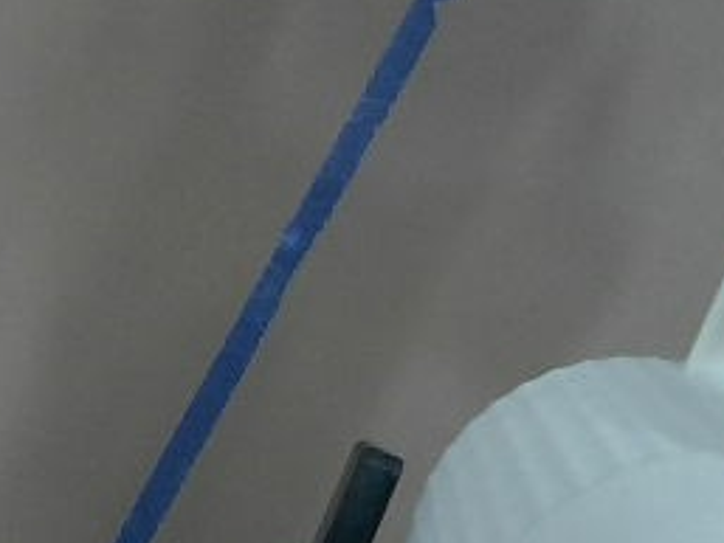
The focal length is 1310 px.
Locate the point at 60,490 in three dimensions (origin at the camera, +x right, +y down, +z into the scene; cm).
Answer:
(-9.3, 6.8, 41.3)

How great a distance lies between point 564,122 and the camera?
381 mm

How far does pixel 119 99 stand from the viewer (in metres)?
0.385

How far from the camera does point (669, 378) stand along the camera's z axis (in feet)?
0.690

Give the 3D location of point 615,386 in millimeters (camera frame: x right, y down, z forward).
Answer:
(39, 18, 204)

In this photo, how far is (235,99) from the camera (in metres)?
0.384

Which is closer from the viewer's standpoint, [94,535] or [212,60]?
[212,60]

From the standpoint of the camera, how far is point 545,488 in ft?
0.588

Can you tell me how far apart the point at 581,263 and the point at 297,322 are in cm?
8.7

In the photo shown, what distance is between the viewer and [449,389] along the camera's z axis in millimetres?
401

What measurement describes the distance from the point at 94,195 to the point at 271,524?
11.5cm

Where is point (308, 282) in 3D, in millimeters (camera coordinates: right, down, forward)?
(-16, 3, 395)

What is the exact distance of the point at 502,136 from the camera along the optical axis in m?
0.383

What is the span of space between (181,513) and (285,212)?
3.96 inches

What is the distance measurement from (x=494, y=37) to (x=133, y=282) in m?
0.130

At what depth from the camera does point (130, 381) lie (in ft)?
1.326

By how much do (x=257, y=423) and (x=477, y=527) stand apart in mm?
224

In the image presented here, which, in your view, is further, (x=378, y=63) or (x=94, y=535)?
(x=94, y=535)

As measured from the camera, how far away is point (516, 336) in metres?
0.396

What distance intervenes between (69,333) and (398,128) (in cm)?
11.8
